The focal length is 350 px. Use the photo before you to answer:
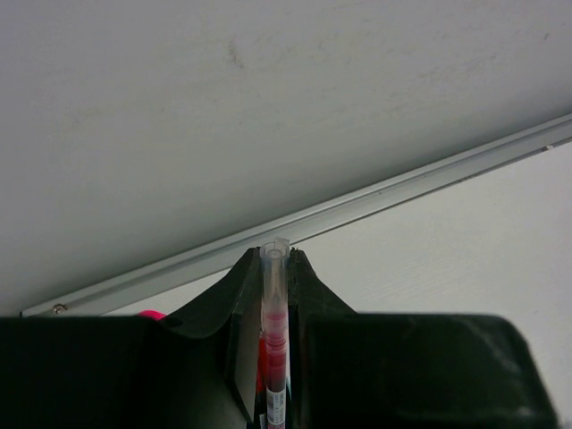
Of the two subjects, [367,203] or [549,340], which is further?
[367,203]

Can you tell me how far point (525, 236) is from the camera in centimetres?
42.3

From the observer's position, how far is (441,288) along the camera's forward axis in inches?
15.21

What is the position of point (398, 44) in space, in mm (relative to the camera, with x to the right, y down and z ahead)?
(107, -168, 342)

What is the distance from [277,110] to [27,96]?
0.660 ft

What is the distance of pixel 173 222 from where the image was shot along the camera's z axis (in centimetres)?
41.1

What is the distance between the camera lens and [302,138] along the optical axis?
15.44 inches

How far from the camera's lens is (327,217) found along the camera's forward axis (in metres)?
0.46

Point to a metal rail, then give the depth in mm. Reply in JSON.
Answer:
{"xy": [429, 174], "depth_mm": 500}

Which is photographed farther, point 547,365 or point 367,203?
point 367,203

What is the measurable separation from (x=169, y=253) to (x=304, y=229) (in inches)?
6.90

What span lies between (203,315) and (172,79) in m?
0.25

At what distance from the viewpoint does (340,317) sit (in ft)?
0.11

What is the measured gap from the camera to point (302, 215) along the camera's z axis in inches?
18.02

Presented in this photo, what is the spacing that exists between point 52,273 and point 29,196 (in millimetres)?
124

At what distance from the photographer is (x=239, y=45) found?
0.28 meters

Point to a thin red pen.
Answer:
(274, 313)

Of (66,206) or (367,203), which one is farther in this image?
(367,203)

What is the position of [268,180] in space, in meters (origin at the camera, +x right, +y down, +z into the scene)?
(-0.025, -0.042, 0.423)
